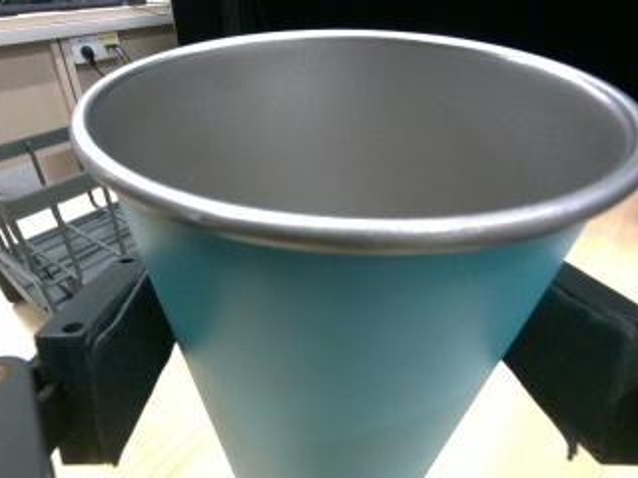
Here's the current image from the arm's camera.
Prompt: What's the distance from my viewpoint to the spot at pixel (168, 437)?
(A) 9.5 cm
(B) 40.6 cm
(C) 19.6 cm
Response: C

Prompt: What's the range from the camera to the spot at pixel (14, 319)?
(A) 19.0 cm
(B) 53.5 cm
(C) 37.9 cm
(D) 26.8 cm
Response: D

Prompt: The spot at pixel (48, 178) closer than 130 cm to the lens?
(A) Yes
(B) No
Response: B

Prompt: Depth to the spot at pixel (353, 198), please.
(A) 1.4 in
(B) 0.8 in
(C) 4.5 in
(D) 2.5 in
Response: C

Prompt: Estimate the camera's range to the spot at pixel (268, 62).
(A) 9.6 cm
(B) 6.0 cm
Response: A

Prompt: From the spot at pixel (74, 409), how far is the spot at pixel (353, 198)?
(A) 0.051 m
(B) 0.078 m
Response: B

